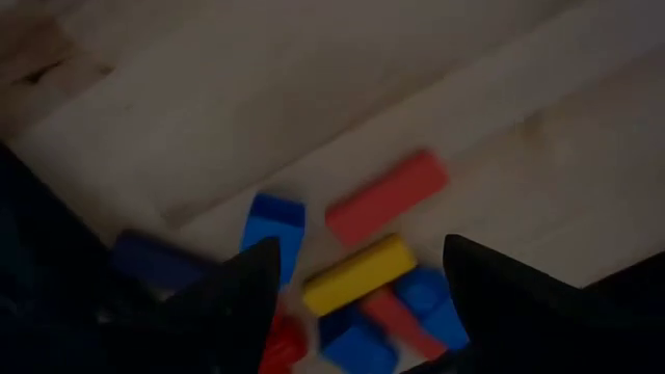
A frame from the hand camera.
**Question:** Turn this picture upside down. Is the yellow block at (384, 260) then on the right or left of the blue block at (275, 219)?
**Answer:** left

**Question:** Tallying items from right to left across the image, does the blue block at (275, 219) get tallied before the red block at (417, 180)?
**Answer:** no

